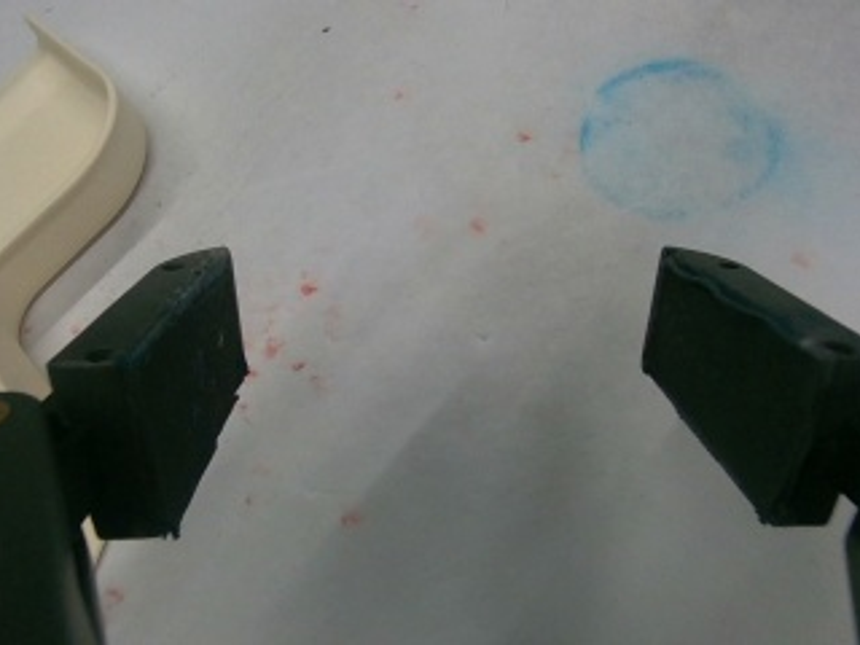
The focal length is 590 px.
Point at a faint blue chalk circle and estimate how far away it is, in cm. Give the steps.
Location: (681, 138)
Edge pixels: (586, 167), (760, 109)
Size in pixels = sqrt((760 - 586)^2 + (167 - 109)^2) = 183 px
Actual size: about 4.3 cm
Depth = focal length * actual size / size in pixels = 590 * 4.3 / 183 = 13.9 cm
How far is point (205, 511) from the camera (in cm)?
13.2
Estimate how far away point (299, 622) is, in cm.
11.7
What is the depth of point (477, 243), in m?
0.144
